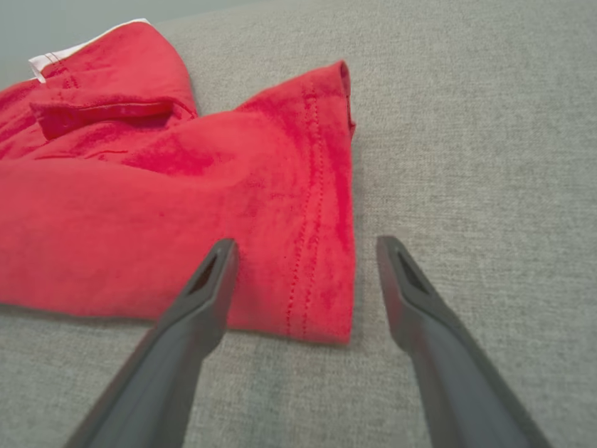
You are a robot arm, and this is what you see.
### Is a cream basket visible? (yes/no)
No.

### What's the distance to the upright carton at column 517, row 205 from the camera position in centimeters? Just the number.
No upright carton in view.

### garment visible? (yes/no)
Yes.

